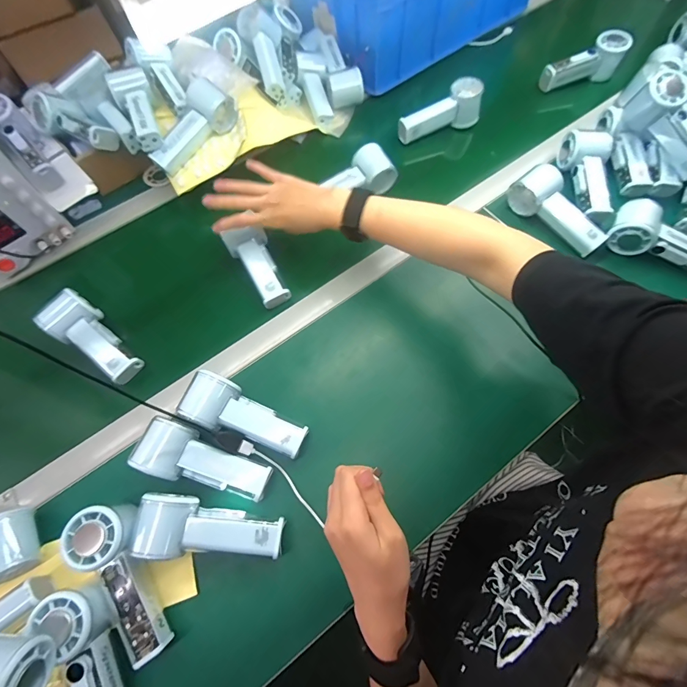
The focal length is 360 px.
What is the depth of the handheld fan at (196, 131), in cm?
56.1
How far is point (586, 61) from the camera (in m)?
0.648
